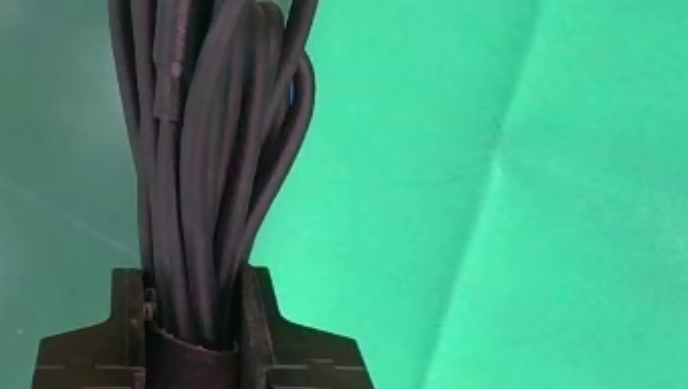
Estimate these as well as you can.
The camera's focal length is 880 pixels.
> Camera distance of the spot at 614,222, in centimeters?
About 38.8 cm
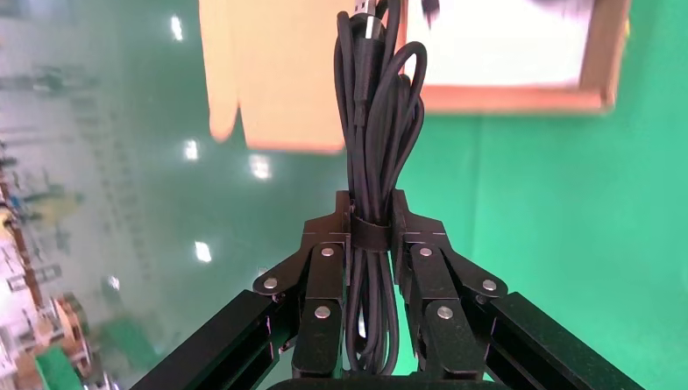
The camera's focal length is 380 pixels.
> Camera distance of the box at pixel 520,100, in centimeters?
About 27.9 cm
